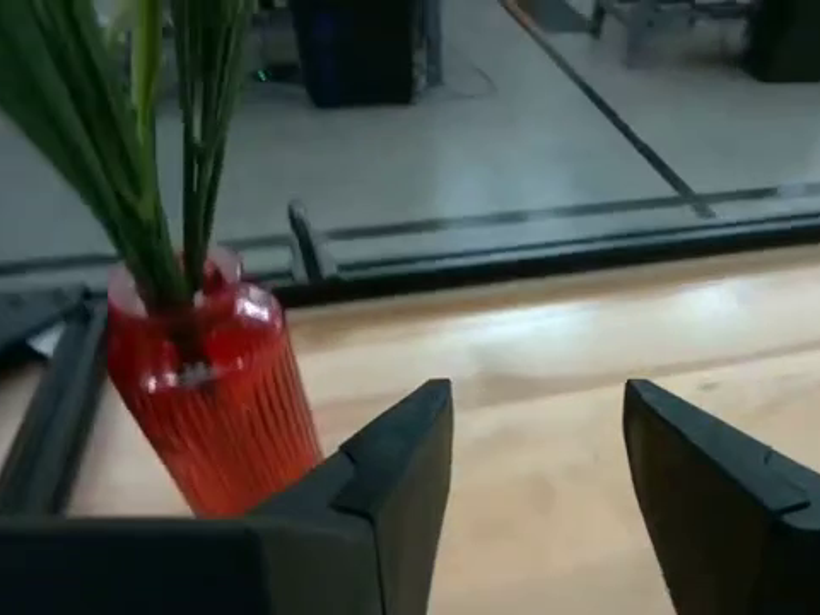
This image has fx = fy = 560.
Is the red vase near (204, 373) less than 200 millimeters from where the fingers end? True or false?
True
